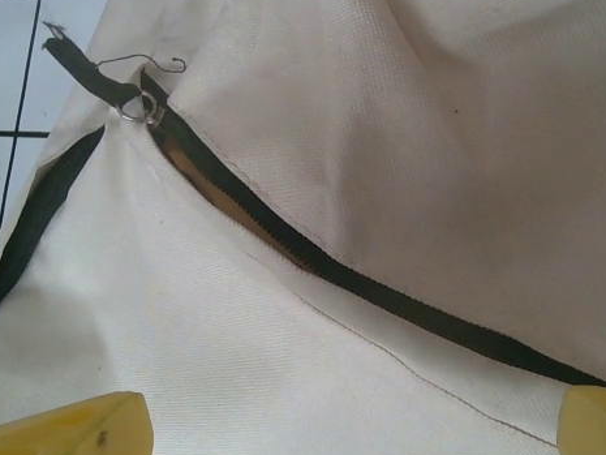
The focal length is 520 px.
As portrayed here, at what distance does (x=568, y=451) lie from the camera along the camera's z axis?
0.087 m

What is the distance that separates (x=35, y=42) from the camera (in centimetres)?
35.0

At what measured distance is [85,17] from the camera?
0.327m

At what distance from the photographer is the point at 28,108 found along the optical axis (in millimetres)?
346

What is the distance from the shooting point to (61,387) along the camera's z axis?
0.223 m

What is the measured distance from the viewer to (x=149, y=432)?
3.85 inches

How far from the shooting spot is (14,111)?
1.158ft

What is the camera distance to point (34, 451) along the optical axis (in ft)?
0.239
